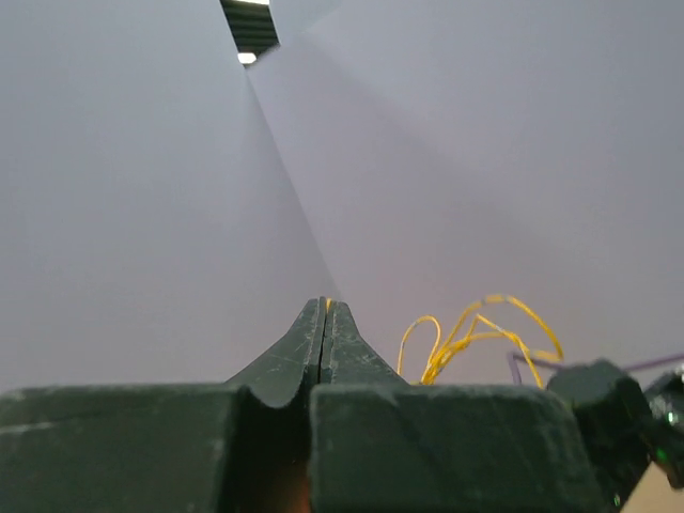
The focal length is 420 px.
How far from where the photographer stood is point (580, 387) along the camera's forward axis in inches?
14.28

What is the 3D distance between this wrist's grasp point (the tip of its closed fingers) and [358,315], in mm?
950

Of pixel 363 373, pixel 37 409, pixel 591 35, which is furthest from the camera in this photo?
pixel 591 35

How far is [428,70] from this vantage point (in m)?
0.765

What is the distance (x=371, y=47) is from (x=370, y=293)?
54.6 cm

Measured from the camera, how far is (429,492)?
2.9cm

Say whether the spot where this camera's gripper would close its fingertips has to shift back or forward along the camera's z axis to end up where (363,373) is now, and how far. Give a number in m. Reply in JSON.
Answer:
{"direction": "back", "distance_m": 0.067}

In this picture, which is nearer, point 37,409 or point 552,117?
point 37,409

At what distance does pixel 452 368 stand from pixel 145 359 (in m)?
0.669

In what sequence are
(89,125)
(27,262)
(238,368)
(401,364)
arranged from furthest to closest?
1. (401,364)
2. (238,368)
3. (89,125)
4. (27,262)

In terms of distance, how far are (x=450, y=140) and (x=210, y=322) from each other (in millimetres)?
572

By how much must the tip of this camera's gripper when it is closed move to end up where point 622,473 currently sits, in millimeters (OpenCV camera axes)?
(249, 169, 214)

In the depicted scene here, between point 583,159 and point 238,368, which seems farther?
point 238,368

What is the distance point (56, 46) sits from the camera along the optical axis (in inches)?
25.63

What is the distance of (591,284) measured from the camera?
760 mm

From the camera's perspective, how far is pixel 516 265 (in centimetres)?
81.9

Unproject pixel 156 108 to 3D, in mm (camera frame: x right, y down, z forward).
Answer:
(-349, -285, 768)

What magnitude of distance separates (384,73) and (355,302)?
0.546 m

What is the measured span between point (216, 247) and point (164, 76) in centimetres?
33.9

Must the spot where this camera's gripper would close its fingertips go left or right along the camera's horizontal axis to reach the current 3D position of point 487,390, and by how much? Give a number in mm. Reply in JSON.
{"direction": "right", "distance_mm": 17}

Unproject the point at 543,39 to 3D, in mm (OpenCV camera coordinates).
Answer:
(315, -355, 656)

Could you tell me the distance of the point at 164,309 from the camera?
72.2cm

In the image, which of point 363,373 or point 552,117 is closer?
point 363,373

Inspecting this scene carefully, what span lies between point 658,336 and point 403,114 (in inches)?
24.27

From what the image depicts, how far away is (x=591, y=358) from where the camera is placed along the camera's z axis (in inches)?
31.99

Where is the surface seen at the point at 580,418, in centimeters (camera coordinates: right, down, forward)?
(20.2, 13.3, 35.4)

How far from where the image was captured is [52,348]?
587 millimetres
